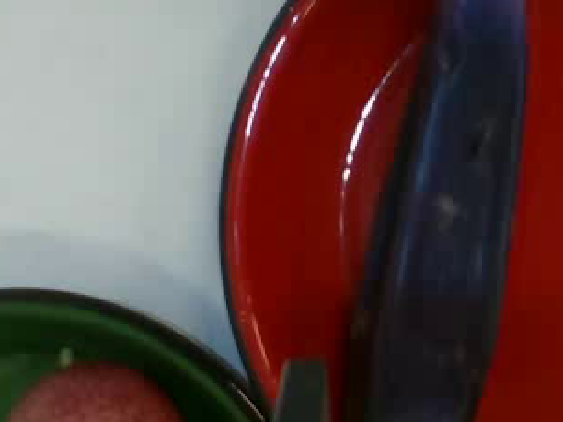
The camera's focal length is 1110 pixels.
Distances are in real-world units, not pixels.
How far from point (271, 41) is point (541, 83)?
Answer:
around 0.090 metres
Range to point (368, 89)?
Answer:
around 0.377 metres
Need the closer of point (212, 54) and point (389, 382) to the camera.
Answer:
point (389, 382)
